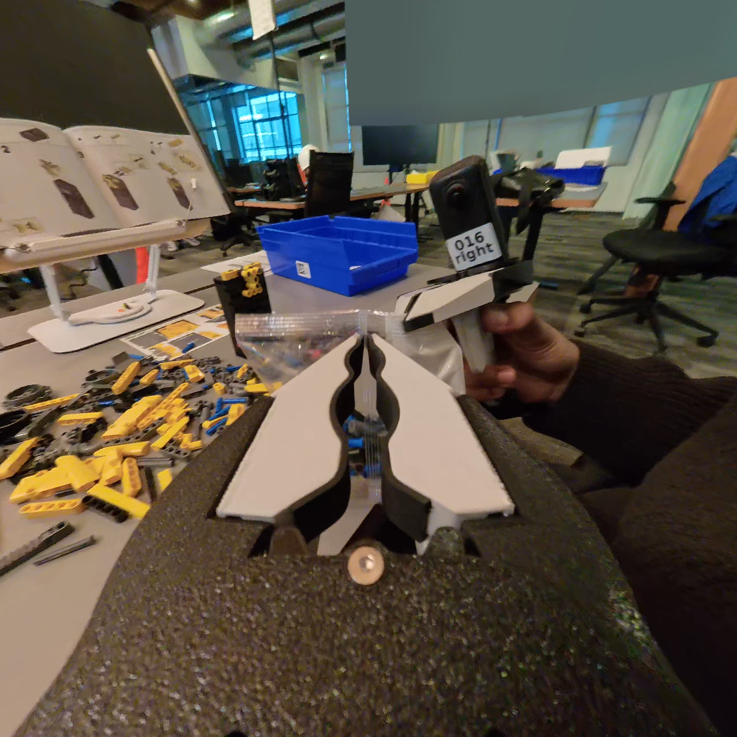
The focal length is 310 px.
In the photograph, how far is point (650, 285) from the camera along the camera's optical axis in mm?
2039

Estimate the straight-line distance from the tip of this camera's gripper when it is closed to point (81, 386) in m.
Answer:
0.374

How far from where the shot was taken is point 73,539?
21.1 cm

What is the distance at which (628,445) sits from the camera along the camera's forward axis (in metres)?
0.257

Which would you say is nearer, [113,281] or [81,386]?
[81,386]

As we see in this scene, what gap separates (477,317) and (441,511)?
15.3 centimetres

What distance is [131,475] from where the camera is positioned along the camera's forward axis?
0.243 metres

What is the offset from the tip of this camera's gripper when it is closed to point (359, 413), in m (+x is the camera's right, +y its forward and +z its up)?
(-0.004, 0.005, -0.037)

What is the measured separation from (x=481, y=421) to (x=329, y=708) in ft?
0.218

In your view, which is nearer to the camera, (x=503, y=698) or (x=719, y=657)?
(x=503, y=698)

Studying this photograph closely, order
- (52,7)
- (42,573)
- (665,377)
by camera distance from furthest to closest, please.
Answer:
(52,7) → (665,377) → (42,573)

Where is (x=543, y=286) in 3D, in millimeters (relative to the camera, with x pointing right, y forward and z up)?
(1473, 2599, 685)

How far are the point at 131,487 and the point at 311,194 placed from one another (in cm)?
226.2

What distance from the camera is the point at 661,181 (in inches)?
188.13

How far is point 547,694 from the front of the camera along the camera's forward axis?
0.039 meters

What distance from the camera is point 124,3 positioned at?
14.978 ft

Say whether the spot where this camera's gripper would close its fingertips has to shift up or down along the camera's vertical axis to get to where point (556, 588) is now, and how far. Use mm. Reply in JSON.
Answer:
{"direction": "down", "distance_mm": 52}

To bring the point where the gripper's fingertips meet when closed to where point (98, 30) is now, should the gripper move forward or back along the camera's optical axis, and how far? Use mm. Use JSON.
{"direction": "forward", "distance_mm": 281}

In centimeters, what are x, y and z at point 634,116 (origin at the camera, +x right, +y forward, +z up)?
(427.2, 496.2, 403.8)

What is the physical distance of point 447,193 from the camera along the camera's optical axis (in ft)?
0.800

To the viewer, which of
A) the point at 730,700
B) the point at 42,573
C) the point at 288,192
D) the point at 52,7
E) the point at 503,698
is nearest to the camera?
the point at 503,698

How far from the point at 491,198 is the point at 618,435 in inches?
8.66

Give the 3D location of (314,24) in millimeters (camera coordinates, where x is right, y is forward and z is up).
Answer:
(-862, 4941, 5493)

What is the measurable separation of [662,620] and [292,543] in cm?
15.9

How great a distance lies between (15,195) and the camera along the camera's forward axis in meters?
0.355

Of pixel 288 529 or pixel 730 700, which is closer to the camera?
pixel 288 529

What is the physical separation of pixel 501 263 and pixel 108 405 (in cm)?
40.5
